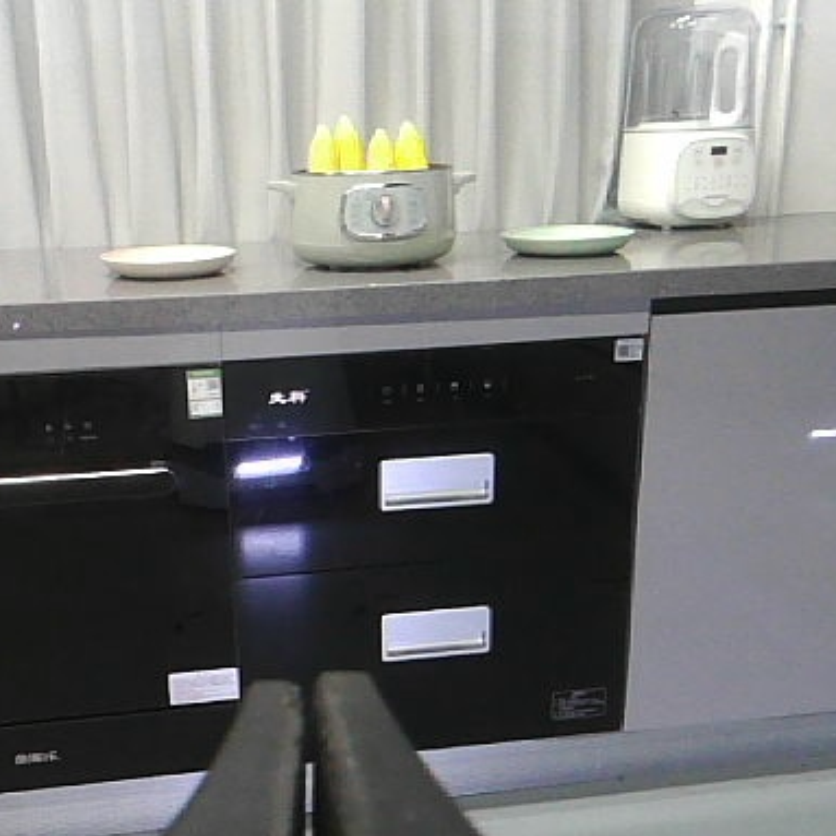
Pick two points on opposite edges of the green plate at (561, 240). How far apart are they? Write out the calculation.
Real span ≈ 18.0 cm
Edge pixels: (505, 240), (629, 240)
Apparent span = 629 - 505 = 124 px
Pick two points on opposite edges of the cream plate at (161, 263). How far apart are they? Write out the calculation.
Real span ≈ 18.2 cm
Edge pixels: (103, 263), (232, 263)
Apparent span = 232 - 103 = 129 px
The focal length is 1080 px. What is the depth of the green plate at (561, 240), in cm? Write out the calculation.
Depth = focal length * real span / apparent span = 1080 * 18.0 / 124 = 156.8 cm
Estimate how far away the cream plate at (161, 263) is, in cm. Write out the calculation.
Depth = focal length * real span / apparent span = 1080 * 18.2 / 129 = 152.4 cm
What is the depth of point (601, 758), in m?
1.722
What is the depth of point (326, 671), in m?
1.600
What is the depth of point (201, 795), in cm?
8.9
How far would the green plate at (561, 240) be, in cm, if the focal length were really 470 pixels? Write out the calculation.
Depth = focal length * real span / apparent span = 470 * 18.0 / 124 = 68.2 cm
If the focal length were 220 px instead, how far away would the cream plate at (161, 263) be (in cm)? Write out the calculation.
Depth = focal length * real span / apparent span = 220 * 18.2 / 129 = 31.0 cm
